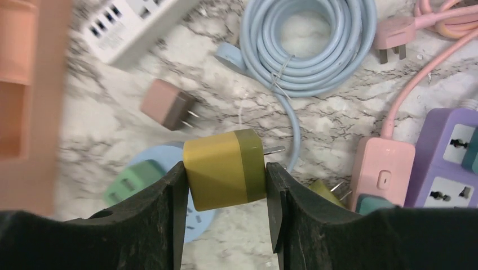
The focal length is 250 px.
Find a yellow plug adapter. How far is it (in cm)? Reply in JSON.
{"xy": [222, 175], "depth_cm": 13.5}
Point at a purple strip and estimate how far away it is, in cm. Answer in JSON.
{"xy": [451, 163], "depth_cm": 21.3}
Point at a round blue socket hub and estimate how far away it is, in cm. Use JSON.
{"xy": [164, 157], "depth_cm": 25.1}
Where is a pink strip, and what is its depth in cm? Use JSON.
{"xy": [380, 175], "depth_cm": 22.3}
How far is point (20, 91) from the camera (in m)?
0.27
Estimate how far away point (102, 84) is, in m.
0.29
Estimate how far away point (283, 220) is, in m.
0.09
